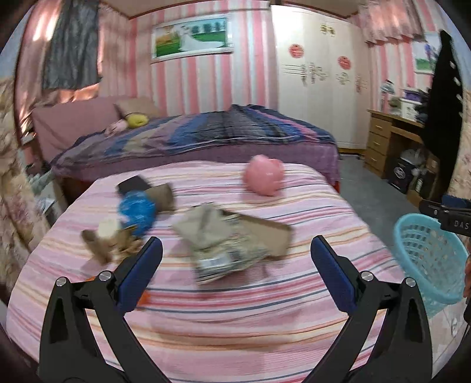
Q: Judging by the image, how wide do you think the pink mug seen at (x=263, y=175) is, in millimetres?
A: 87 millimetres, roughly.
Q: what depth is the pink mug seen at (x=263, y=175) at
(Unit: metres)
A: It's about 0.366 metres away.
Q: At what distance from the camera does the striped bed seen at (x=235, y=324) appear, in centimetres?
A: I'd say 15.4 centimetres.
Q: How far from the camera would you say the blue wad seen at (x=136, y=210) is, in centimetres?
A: 28.5 centimetres from the camera.
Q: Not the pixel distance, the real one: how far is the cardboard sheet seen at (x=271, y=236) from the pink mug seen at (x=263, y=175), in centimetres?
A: Approximately 13.5 centimetres.
